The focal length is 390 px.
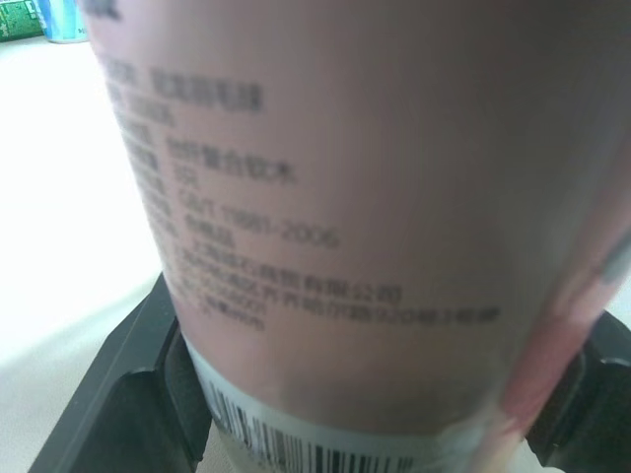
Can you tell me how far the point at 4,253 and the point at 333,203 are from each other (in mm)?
174

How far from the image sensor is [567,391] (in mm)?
60

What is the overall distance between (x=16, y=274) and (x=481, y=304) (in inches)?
6.61

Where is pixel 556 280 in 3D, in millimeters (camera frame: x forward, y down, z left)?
(47, 5, -30)

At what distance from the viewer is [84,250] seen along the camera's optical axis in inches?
6.23

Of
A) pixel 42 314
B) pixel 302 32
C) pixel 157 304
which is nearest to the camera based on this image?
pixel 302 32

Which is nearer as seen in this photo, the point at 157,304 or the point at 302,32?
the point at 302,32

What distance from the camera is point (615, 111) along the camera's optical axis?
38 mm

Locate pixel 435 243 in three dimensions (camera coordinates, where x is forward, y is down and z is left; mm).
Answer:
(42, 1, -13)

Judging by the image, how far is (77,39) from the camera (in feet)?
1.445

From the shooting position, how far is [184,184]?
46 mm

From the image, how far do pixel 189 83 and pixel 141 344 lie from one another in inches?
1.61

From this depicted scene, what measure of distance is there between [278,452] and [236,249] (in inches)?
1.29

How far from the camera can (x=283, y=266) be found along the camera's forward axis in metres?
0.046

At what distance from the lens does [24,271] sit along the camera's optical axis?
0.485 feet

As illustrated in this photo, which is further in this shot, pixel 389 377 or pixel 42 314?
pixel 42 314

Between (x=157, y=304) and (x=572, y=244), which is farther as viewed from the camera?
(x=157, y=304)

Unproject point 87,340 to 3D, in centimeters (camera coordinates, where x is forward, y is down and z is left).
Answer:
(12.1, 3.3, 7.2)

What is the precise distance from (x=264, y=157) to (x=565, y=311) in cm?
4.5

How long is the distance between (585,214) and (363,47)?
0.031m

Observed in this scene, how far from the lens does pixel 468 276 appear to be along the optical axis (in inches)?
1.73

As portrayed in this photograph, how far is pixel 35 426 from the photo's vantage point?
97 mm

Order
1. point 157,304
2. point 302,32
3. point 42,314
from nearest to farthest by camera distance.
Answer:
point 302,32, point 157,304, point 42,314
